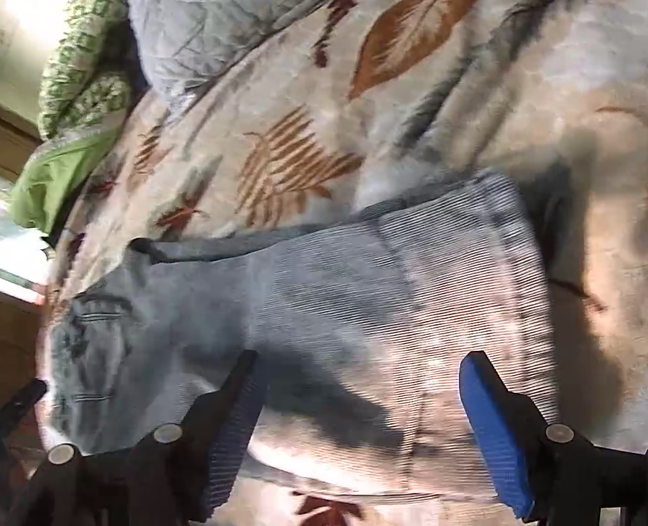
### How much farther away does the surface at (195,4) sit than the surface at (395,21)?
Just about 3.4 inches.

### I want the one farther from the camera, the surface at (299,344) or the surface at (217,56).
The more distant is the surface at (217,56).

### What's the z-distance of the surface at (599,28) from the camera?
I'd say 7.0 inches.

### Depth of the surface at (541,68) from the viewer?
About 8.1 inches from the camera.

